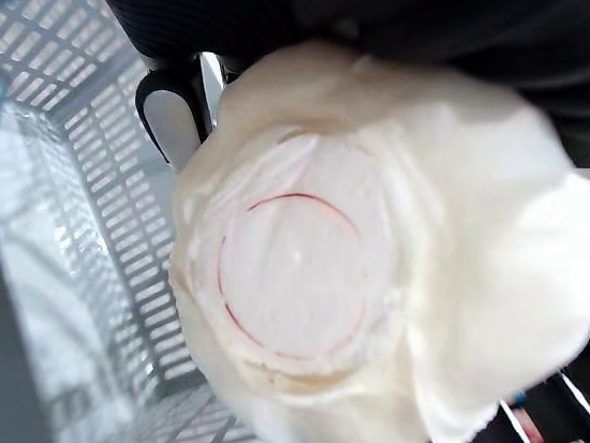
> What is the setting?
It is a close-up view beside or inside a grey plastic basket.
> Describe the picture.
A large, pale, leafy-looking rounded object with a reddish ring on its flat end is seen up close, next to a grey slotted plastic basket.
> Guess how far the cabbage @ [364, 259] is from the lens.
6.0 centimeters
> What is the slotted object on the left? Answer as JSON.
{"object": "grey plastic basket"}
